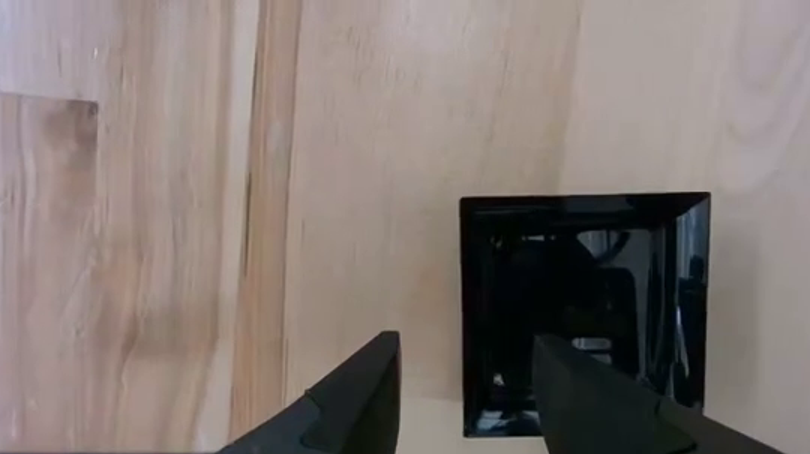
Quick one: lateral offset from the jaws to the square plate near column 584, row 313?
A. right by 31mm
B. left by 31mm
A

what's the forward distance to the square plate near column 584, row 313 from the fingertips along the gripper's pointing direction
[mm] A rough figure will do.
21mm

